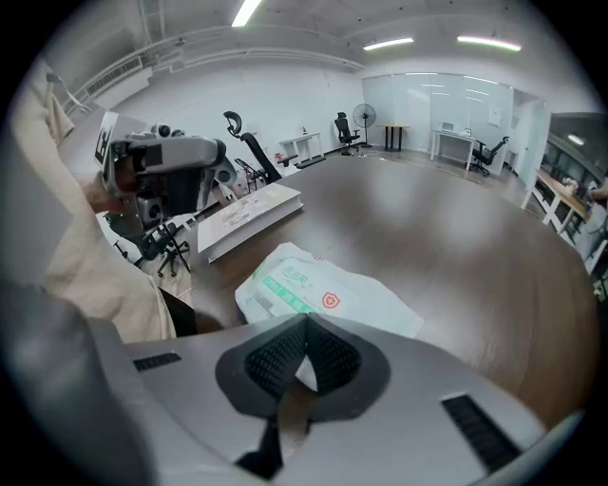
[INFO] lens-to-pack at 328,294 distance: 5 inches.
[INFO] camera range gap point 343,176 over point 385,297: 14 inches.
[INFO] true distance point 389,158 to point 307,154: 84 inches.
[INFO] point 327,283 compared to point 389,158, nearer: Point 327,283.
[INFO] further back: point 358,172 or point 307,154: Point 307,154.
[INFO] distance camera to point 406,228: 9 inches.
